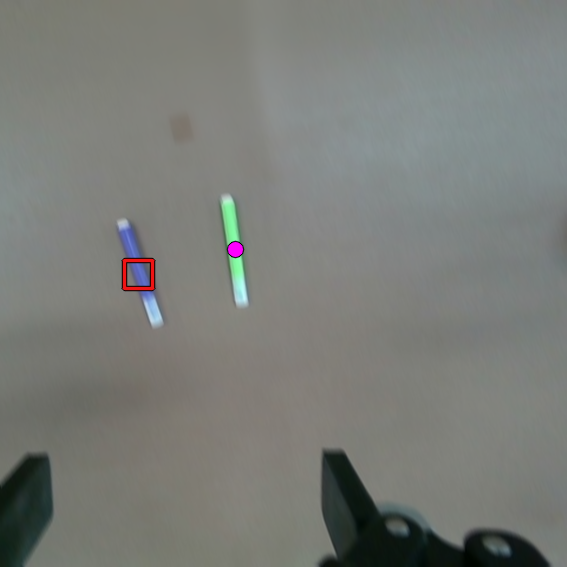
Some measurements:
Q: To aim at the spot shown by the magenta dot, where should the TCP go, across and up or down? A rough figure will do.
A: 3 centimeters to the right and 7 centimeters up
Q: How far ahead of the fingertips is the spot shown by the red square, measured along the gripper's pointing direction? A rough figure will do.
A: 41 centimeters
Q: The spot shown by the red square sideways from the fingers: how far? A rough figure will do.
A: 9 centimeters to the left
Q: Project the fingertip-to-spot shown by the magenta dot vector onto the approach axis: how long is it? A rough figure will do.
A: 40 centimeters
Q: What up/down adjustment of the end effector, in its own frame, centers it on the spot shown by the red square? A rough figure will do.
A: 4 centimeters up
